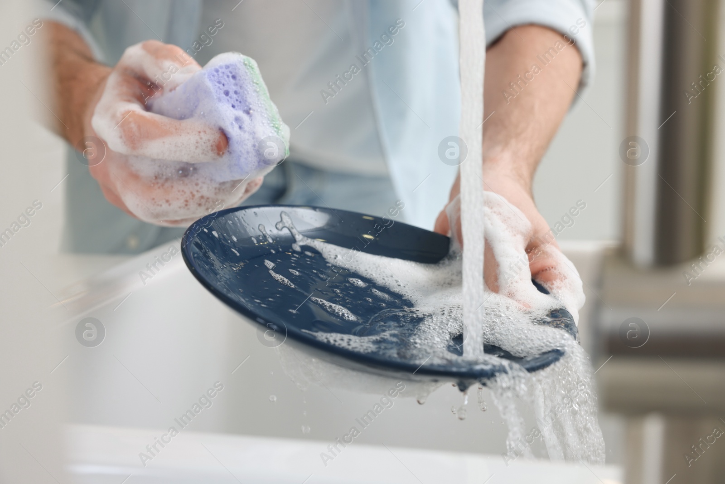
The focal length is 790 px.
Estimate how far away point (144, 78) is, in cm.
54.4
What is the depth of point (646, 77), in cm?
26.5
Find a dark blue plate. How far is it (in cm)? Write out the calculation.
Location: (317, 281)
Opposite edges: (184, 234), (553, 362)
Apparent size = sqrt((553 - 184)**2 + (362 - 234)**2) = 391 px
Real size ~ 25.0 cm
Depth = focal length * real size / apparent size = 790 * 25.0 / 391 = 50.5 cm
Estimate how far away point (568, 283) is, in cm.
54.0
